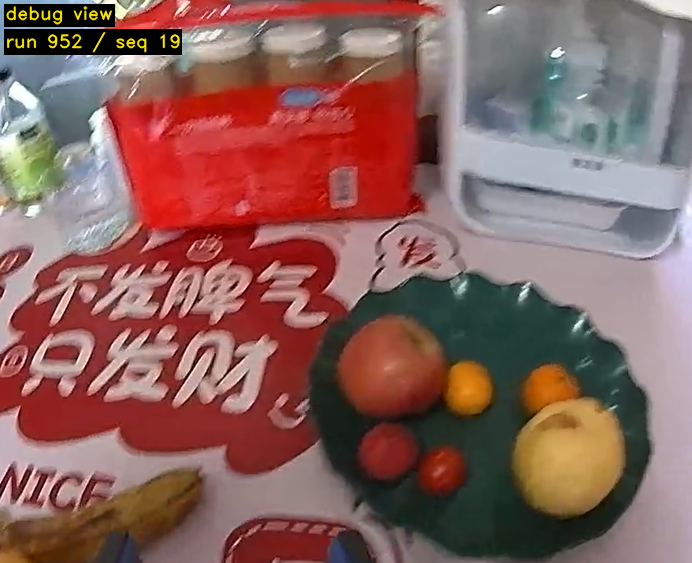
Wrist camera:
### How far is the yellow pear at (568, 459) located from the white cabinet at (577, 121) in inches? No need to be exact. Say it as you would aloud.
Twelve inches

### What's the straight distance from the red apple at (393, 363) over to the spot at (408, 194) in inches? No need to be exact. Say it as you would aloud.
Eleven inches

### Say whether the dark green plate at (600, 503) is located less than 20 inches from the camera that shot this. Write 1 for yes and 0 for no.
1

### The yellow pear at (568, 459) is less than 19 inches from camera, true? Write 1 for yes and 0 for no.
1

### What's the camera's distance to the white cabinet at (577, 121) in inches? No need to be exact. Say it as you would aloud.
Eighteen inches

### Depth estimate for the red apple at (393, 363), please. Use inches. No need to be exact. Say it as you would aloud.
Thirteen inches

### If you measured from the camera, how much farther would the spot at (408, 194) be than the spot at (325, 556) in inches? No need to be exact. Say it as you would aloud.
Eleven inches

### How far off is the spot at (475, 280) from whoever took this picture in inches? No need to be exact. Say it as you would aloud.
Seventeen inches

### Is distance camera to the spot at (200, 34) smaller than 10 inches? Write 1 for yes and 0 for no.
0

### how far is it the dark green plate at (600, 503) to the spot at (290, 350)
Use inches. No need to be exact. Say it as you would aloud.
Ten inches

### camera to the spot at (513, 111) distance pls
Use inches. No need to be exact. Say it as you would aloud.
Eighteen inches

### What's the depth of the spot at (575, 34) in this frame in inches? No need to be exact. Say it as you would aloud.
Sixteen inches

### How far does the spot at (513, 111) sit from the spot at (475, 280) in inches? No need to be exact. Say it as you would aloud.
Six inches

